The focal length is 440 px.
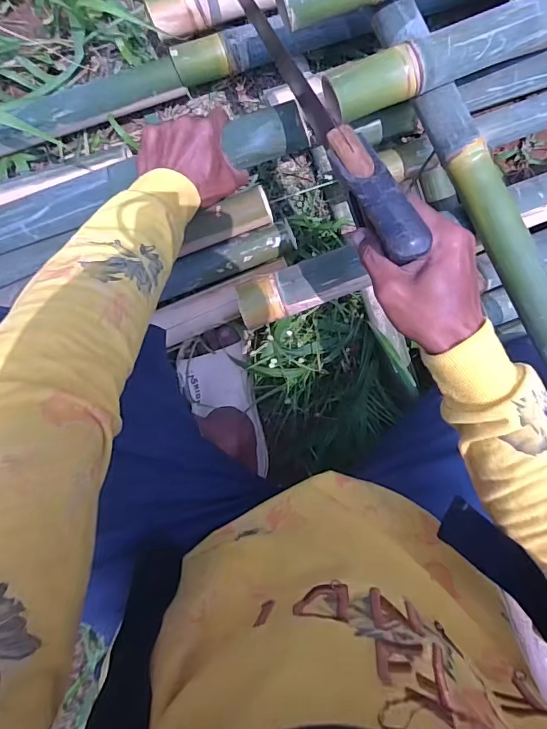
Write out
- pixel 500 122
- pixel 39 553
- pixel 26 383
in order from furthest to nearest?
pixel 500 122 → pixel 26 383 → pixel 39 553

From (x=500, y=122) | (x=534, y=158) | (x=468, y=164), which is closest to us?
(x=468, y=164)

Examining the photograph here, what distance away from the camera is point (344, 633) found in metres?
0.25

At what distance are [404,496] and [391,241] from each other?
11.04 inches

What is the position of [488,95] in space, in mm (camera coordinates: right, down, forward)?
(285, -360, 505)

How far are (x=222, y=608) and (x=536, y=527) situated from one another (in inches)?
8.42

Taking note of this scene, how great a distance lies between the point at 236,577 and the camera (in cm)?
33.9

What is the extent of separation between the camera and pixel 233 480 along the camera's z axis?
47.5 cm

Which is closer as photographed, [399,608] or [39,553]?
[39,553]

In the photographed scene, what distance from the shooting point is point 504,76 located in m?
0.49

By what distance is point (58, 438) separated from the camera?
0.841 feet

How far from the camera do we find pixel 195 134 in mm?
421

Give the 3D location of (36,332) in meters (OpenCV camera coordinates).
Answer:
(-0.142, -0.024, 0.288)

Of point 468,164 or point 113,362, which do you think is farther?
point 468,164

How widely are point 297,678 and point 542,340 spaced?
1.330 ft

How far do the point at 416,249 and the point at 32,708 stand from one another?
0.28 m

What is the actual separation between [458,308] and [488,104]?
0.41 meters

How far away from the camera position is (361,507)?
1.397 feet

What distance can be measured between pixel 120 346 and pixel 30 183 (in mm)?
403

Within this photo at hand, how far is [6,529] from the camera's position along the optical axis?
22.2 centimetres

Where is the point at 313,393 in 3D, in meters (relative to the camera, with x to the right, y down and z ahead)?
(0.066, 0.035, 0.690)

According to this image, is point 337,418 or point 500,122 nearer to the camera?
point 500,122

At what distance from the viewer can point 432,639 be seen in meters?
0.25
